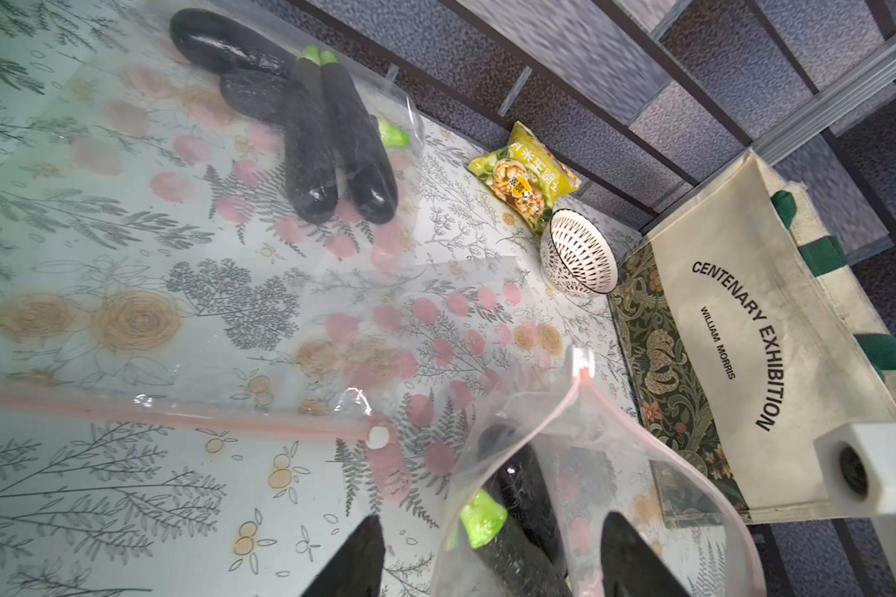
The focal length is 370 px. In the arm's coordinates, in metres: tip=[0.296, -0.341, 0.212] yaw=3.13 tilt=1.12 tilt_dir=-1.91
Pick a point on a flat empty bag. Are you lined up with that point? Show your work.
Flat empty bag: at (185, 363)
Going straight down, the gripper lands at: (315, 547)
Offset right in the image ≈ -0.100 m
Offset up in the image ≈ 0.094 m
Image right, in the arm's axes = (cos(yaw), sin(yaw)) = (cos(3.13), sin(3.13)) = (-1.000, 0.012)
Image up, in the arm's axes = (-sin(yaw), cos(yaw)) = (-0.012, -1.000)
Move = offset right × image right + offset up × image up = -0.100 × (-1.000, 0.012) + 0.094 × (-0.012, -1.000) = (0.099, -0.095) m
Goal = tip + move = (0.296, -0.341) + (0.099, -0.095) = (0.395, -0.436) m
Length of the move = √(0.099² + (-0.095)²) = 0.137 m
Lined up (within 0.02 m)? 0.137 ≥ 0.02, so no
